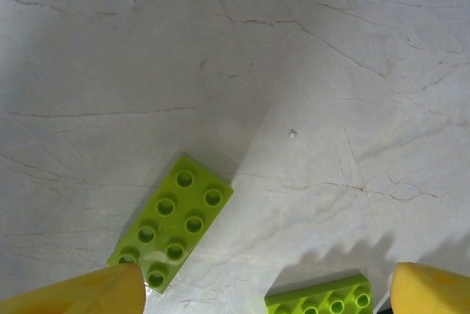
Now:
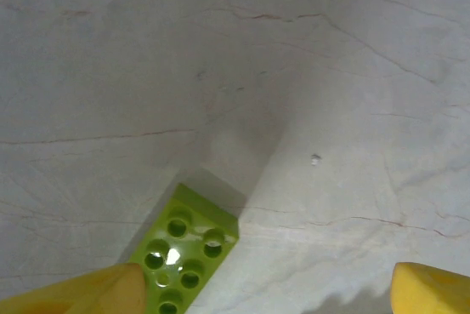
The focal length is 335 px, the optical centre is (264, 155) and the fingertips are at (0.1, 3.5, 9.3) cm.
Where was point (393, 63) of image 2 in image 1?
[350, 59]
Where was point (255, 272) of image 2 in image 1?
[244, 230]
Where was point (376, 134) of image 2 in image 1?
[339, 114]
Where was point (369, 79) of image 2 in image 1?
[332, 71]
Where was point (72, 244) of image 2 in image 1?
[90, 205]
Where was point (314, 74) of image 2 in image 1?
[290, 66]
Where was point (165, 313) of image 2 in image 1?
[171, 256]
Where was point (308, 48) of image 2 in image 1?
[285, 46]
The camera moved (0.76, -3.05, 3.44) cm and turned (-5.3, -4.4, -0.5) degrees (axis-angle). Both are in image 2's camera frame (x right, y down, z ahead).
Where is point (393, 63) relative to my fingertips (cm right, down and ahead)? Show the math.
Same point in image 1: (350, 59)
Lens distortion: small
With the camera's turn undone = (350, 59) rotated by (5.3, 4.4, 0.5) degrees = (382, 23)
Disparity in y = 23 - 63 = -40 px
Pixels from centre = 23 - 155 = -132 px
Depth = (focal length * move down - pixels from centre * move ahead) / disparity = (335 * (-3.05) - (-132) * 3.44) / (-40) = (-1021.75 - (-454.08)) / (-40) = -567.67 / (-40) = 14.2 cm
Right of the camera = (x - centre x) * depth / focal length = (393 - 264) * 14.2 / 335 = 5.5 cm
Down from the camera = (y - centre y) * depth / focal length = (63 - 155) * 14.2 / 335 = -3.9 cm
Offset = (right, down, depth) - fingertips = (5.5, -3.9, 14.2) - (0.1, 3.5, 9.3) = (5.4, -7.4, 4.9) cm
Between the fingers? no
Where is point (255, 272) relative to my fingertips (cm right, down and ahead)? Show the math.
Same point in image 1: (244, 230)
Lens distortion: small
With the camera's turn undone = (244, 230) rotated by (5.3, 4.4, 0.5) degrees = (269, 198)
Disparity in y = 198 - 272 = -74 px
Pixels from centre = 198 - 155 = 43 px
Depth = (focal length * move down - pixels from centre * move ahead) / disparity = (335 * (-3.05) - 43 * 3.44) / (-74) = (-1021.75 - 147.92) / (-74) = -1169.67 / (-74) = 15.8 cm
Right of the camera = (x - centre x) * depth / focal length = (255 - 264) * 15.8 / 335 = -0.4 cm
Down from the camera = (y - centre y) * depth / focal length = (272 - 155) * 15.8 / 335 = 5.5 cm
Offset = (right, down, depth) - fingertips = (-0.4, 5.5, 15.8) - (0.1, 3.5, 9.3) = (-0.5, 2.0, 6.5) cm
Between the fingers? no
